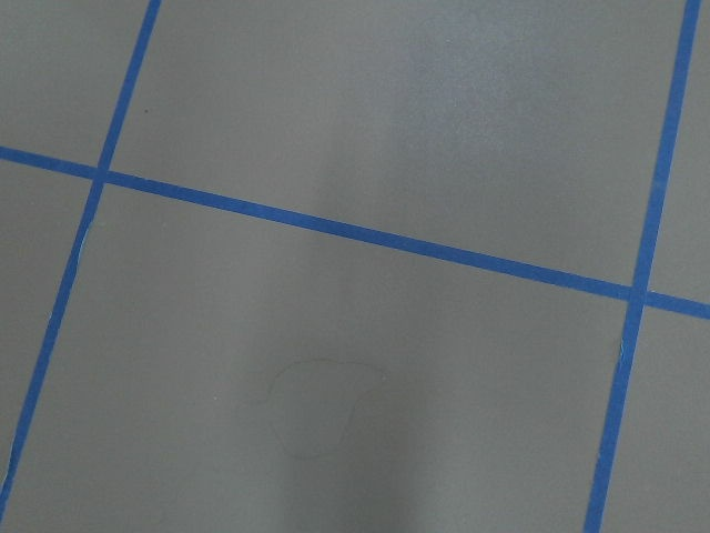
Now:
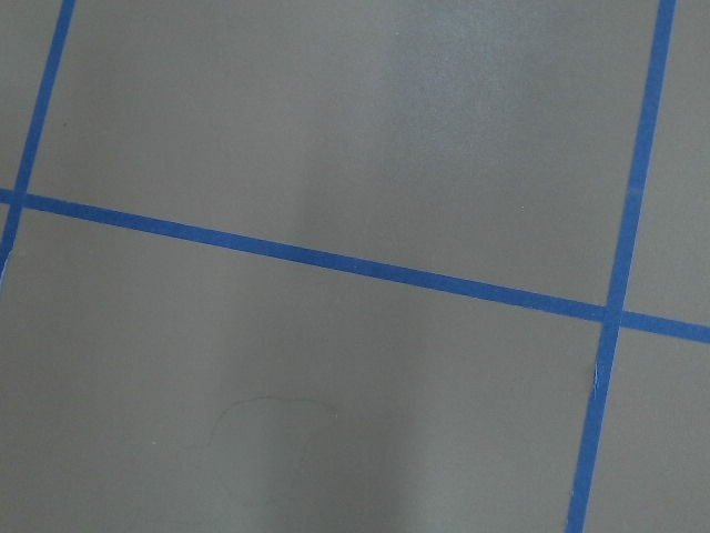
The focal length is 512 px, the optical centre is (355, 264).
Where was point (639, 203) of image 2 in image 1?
[663, 195]
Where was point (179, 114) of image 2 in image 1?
[249, 105]
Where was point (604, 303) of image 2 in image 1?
[629, 284]
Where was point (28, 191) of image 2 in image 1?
[110, 168]
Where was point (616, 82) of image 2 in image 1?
[643, 88]
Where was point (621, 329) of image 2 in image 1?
[646, 308]
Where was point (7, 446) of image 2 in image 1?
[78, 397]
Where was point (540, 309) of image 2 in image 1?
[571, 287]
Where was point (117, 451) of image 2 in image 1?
[179, 404]
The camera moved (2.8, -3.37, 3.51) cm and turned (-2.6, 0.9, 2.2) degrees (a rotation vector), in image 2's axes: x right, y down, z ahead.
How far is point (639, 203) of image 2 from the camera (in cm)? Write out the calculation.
Same point in image 1: (663, 195)
Lens distortion: small
With the camera's turn undone = (663, 195) rotated by (2.6, -0.9, -2.2) degrees = (651, 160)
Disparity in y = 160 − 203 = -43 px
Pixels from centre = 160 − 264 = -104 px
Depth = (focal length × move down − pixels from centre × move ahead) / disparity = (512 × (-3.37) − (-104) × 3.51) / (-43) = (-1725.44 − (-365.04)) / (-43) = -1360.4 / (-43) = 31.6 cm
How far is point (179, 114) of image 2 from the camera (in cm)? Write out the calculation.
Same point in image 1: (249, 105)
Lens distortion: small
With the camera's turn undone = (249, 105) rotated by (2.6, -0.9, -2.2) degrees = (232, 83)
Disparity in x = 232 − 179 = 53 px
Pixels from centre = 232 − 355 = -123 px
Depth = (focal length × move right − pixels from centre × move ahead) / disparity = (512 × 2.8 − (-123) × 3.51) / 53 = (1433.6 − (-431.73)) / 53 = 1865.33 / 53 = 35.2 cm
